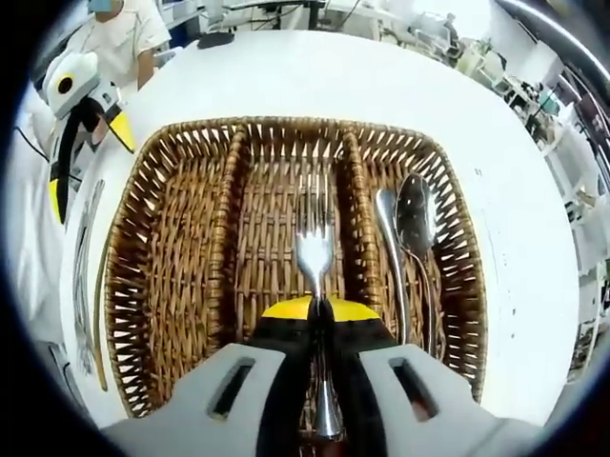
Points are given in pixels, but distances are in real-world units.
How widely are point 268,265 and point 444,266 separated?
0.450ft

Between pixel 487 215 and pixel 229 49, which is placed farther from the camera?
pixel 229 49

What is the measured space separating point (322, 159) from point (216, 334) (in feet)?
0.490

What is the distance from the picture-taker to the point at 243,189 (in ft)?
0.493

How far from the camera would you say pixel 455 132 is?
0.809ft

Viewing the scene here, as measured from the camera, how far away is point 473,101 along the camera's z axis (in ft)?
1.115

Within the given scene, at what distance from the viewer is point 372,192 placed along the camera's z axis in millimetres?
162

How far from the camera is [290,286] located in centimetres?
12.7

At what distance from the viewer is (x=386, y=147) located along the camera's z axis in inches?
6.31

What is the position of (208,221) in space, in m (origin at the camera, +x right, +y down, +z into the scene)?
(-0.084, 0.006, 0.141)

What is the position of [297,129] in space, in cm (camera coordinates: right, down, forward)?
(-1.4, -6.4, 14.4)

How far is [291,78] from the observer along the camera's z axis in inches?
9.88

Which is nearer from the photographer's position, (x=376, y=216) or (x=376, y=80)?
(x=376, y=216)

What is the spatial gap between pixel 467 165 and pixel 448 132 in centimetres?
6.1

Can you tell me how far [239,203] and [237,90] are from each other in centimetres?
19.0

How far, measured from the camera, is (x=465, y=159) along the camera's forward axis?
8.79 inches

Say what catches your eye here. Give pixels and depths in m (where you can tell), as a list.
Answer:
- fork (315,249): 0.137 m
- wicker tray (172,286): 0.114 m
- dark chopstick-like stick (97,326)
- white table (315,81): 0.252 m

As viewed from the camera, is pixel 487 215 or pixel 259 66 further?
pixel 259 66
